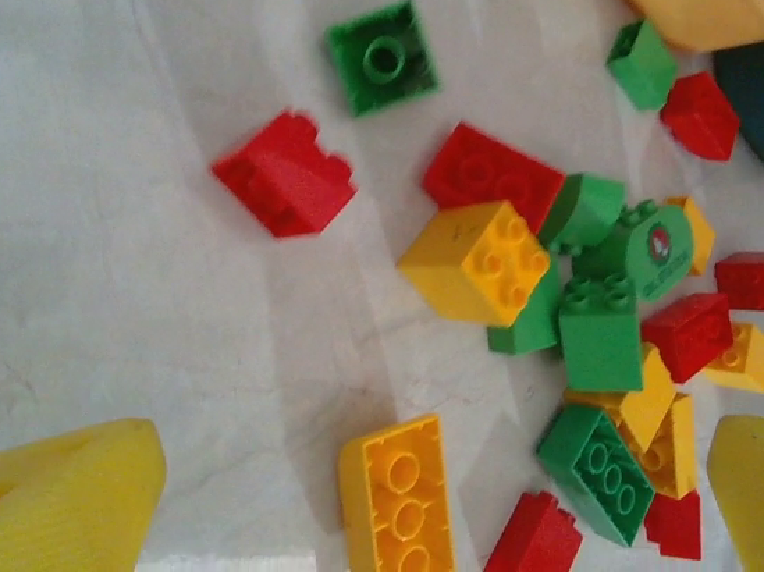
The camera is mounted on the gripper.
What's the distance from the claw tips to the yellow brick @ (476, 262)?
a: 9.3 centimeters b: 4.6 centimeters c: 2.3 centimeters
a
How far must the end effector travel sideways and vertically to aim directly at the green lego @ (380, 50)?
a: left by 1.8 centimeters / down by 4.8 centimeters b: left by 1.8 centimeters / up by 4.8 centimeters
b
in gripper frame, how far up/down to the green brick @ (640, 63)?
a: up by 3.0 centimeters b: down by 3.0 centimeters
a
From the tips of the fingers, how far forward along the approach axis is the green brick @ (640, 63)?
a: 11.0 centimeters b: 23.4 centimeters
b
